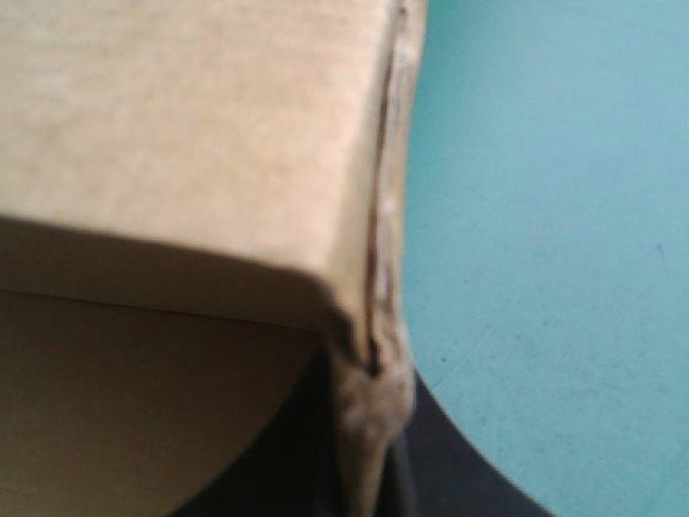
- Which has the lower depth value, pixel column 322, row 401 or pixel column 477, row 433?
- pixel column 322, row 401
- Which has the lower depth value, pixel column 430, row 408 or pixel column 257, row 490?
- pixel column 257, row 490
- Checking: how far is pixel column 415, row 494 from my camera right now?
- approximately 72 mm
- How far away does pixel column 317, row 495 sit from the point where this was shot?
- approximately 71 mm
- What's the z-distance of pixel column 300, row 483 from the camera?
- approximately 74 mm
